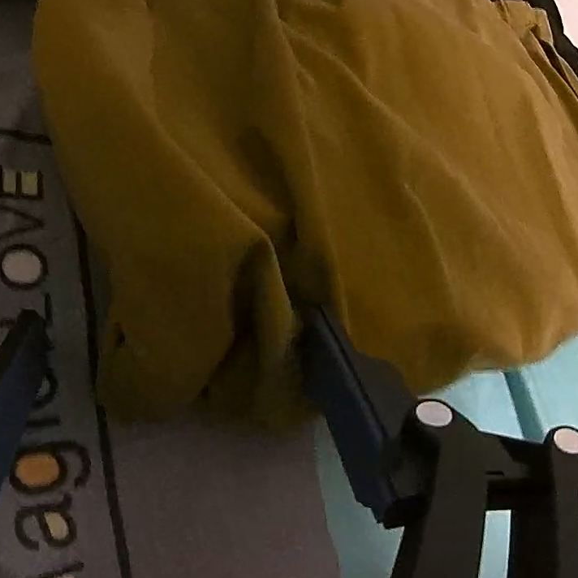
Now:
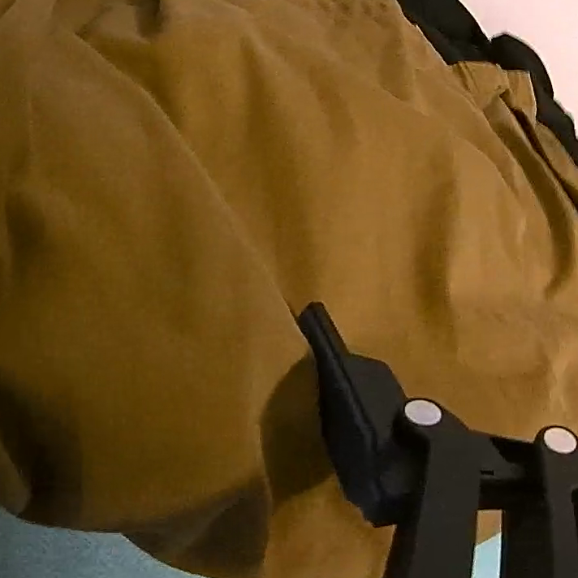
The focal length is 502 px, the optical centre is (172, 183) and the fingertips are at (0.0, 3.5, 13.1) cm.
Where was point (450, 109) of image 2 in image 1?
[503, 41]
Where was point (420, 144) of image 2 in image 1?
[500, 73]
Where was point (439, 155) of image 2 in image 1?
[514, 83]
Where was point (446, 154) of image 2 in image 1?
[517, 82]
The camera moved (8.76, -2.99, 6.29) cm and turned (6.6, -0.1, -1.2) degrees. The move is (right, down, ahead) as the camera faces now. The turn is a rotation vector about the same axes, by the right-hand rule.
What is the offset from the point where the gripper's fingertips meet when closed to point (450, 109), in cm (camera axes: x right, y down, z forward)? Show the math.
In image 1: (503, 41)
Lens distortion: too large to triangulate
Depth by eye ≈ 23.3 cm
Right of the camera ≈ 14.6 cm
Down from the camera ≈ -3.9 cm
From the fingertips = (right, down, depth) - fingertips = (14.6, -3.9, 23.3) - (0.0, 3.5, 13.1) = (14.6, -7.4, 10.2) cm
Between the fingers? no
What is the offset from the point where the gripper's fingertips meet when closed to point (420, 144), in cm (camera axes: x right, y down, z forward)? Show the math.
In image 1: (500, 73)
Lens distortion: too large to triangulate
Depth by eye ≈ 17.5 cm
Right of the camera ≈ 9.5 cm
Down from the camera ≈ -1.5 cm
From the fingertips = (right, down, depth) - fingertips = (9.5, -1.5, 17.5) - (0.0, 3.5, 13.1) = (9.5, -5.0, 4.4) cm
Between the fingers? no
